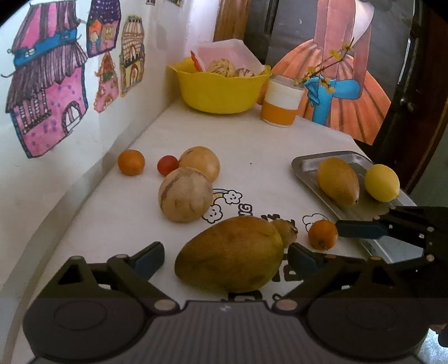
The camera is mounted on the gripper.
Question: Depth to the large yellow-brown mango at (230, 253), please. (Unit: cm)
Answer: That's 11.7 cm.

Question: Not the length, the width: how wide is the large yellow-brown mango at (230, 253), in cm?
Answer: My estimate is 6.7 cm.

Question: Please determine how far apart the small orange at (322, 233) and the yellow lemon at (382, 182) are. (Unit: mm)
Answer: Close to 164 mm.

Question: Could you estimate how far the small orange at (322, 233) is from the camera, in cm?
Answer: The small orange at (322, 233) sits about 17.6 cm away.

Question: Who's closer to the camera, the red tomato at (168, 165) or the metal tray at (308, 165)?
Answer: The red tomato is in front.

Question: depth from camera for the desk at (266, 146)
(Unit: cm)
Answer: 34.3 cm, roughly.

